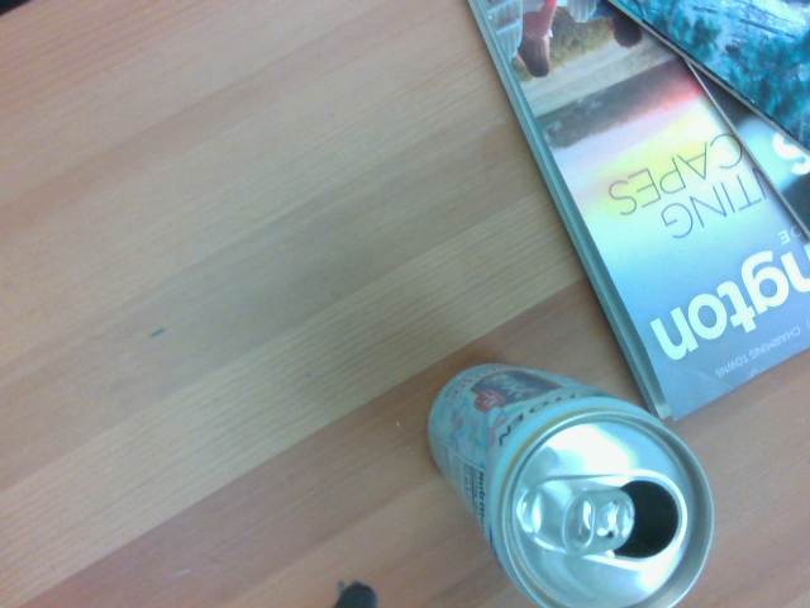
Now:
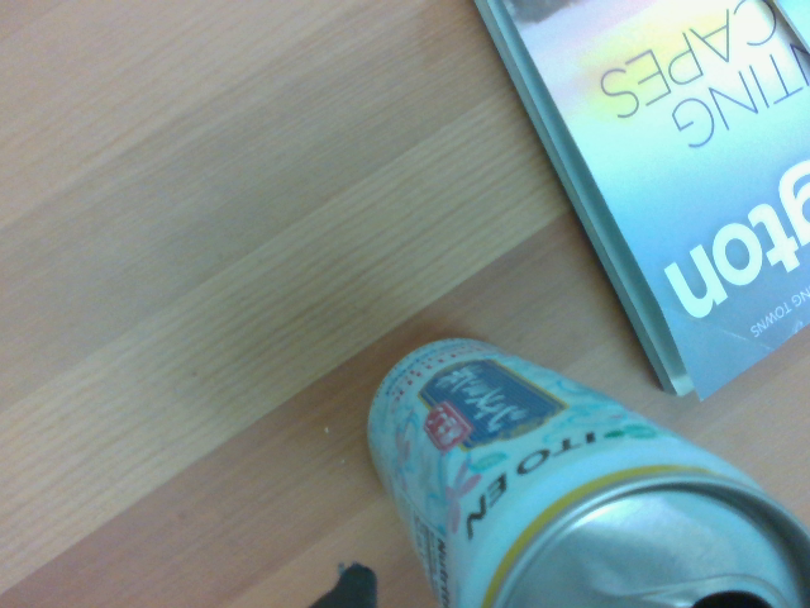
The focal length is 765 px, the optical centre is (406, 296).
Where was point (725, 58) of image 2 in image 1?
[703, 177]
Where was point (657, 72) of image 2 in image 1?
[651, 184]
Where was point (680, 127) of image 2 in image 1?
[667, 223]
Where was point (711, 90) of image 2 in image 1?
[692, 198]
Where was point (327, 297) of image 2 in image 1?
[405, 327]
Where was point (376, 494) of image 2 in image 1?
[431, 475]
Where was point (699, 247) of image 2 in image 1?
[677, 309]
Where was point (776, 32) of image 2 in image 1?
[742, 159]
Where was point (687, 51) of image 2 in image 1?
[674, 170]
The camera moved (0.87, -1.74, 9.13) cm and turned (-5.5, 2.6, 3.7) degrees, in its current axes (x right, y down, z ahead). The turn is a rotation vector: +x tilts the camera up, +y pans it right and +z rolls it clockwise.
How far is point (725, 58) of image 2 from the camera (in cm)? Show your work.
Match in image 1: (703, 177)
Lens distortion: small
Without the rotation = (703, 177) rotated by (5.5, -2.6, -3.7) degrees = (659, 85)
Shift in x = 659 - 725 = -66 px
Pixels from centre = 659 - 406 = 253 px
Depth = (focal length · move right - pixels from centre · move ahead) / shift = (765 · 0.87 - 253 · 9.13) / (-66) = (665.55 - 2309.89) / (-66) = -1644.34 / (-66) = 24.9 cm
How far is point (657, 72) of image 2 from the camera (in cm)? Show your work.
Match in image 1: (651, 184)
Lens distortion: small
Without the rotation = (651, 184) rotated by (5.5, -2.6, -3.7) degrees = (608, 95)
Shift in x = 608 - 657 = -49 px
Pixels from centre = 608 - 406 = 202 px
Depth = (focal length · move right - pixels from centre · move ahead) / shift = (765 · 0.87 - 202 · 9.13) / (-49) = (665.55 - 1844.26) / (-49) = -1178.71 / (-49) = 24.1 cm
